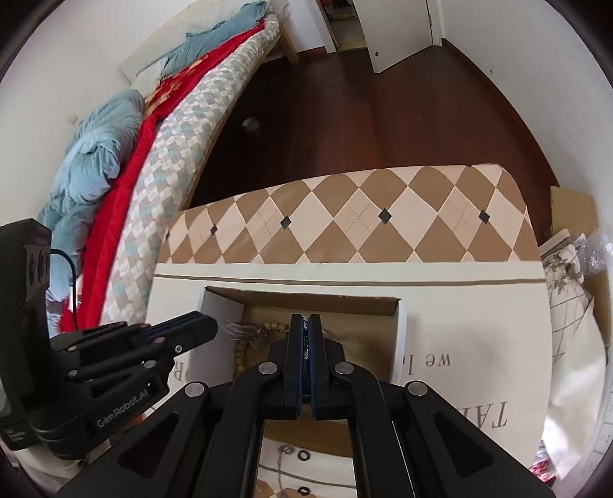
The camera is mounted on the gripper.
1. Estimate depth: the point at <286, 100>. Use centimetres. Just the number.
118.7
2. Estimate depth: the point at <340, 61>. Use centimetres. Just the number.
121.4
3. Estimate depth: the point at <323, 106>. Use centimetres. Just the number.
104.9
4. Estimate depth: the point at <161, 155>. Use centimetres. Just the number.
48.8
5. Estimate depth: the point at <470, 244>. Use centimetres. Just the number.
20.5
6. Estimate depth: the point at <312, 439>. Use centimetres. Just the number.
14.3
